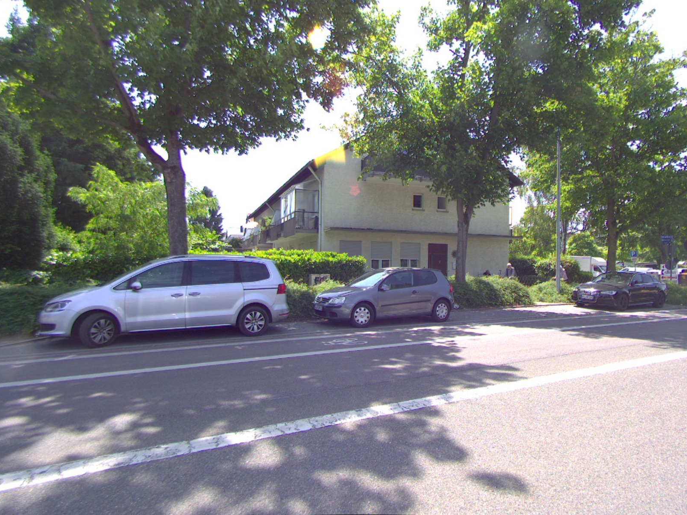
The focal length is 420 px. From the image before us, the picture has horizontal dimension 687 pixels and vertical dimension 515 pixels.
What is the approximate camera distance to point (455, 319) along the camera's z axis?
11.6 metres

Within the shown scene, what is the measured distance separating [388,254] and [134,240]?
42.5 feet

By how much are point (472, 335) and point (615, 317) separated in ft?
20.2

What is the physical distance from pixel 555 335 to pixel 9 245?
597 inches

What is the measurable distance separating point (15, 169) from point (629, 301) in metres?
22.8

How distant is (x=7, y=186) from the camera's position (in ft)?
41.9

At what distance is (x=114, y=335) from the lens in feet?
29.0

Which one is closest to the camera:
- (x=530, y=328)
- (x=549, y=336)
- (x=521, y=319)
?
(x=549, y=336)

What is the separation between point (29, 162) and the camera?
13.9 m

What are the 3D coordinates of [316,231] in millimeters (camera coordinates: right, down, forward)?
(-1459, -1360, 23105)

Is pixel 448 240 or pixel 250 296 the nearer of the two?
pixel 250 296

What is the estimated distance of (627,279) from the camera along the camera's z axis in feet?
52.9

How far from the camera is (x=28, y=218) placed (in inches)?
530

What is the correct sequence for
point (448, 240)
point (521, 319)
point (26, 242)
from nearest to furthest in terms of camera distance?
1. point (521, 319)
2. point (26, 242)
3. point (448, 240)

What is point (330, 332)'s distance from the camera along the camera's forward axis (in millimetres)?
9404

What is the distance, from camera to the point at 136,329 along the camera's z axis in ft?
28.6

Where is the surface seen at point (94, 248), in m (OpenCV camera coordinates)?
(-8.49, -0.28, 14.96)

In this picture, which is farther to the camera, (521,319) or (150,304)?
(521,319)

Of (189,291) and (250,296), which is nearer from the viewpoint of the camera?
(189,291)

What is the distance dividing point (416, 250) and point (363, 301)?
46.1 feet

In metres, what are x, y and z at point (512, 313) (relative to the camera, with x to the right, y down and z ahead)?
(5.44, 1.71, 13.30)

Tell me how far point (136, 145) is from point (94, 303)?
524 cm

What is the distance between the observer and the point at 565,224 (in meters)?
28.6
